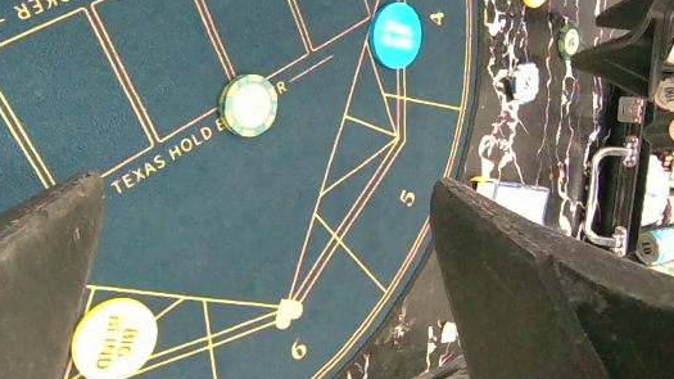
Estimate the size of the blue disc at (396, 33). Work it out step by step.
Physical size ≈ 5.0 cm
Opposite edges: (396, 3), (396, 70)
Size in pixels = 70 − 3 = 67 px
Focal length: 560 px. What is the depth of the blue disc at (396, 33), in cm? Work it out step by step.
Distance from the camera = focal length × physical size / size in pixels = 560 × 5.0 / 67 = 41.8 cm
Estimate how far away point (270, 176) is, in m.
0.381
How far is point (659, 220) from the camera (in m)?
0.680
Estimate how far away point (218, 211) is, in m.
0.362
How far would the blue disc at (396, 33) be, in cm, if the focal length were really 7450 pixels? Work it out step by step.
Distance from the camera = focal length × physical size / size in pixels = 7450 × 5.0 / 67 = 556.0 cm
